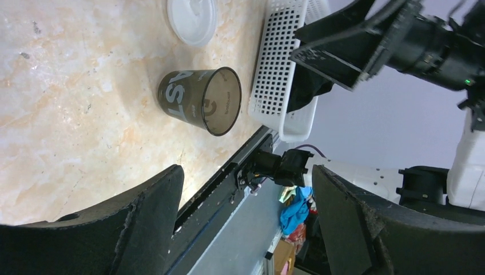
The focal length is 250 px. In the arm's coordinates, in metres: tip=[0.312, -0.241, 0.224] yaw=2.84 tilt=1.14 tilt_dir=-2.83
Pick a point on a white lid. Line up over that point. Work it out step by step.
White lid: pixel (193, 15)
Where the gripper would land: (66, 124)
Gap right in the image ~ 0.193 m
Gap up in the image ~ 0.122 m
Image right, in the arm's axes = (cos(yaw), sin(yaw)) = (cos(2.84), sin(2.84)) = (-0.955, 0.297)
Image up, in the arm's axes = (-sin(yaw), cos(yaw)) = (-0.297, -0.955)
Move = gap right * image right + gap up * image up = 0.193 * (-0.955, 0.297) + 0.122 * (-0.297, -0.955) = (-0.221, -0.059) m
Goal = tip + move = (0.312, -0.241) + (-0.221, -0.059) = (0.091, -0.300) m
Distance to move = sqrt((-0.221)**2 + (-0.059)**2) = 0.229 m
Lined up before moving (within 0.02 m)? 0.229 >= 0.02, so no
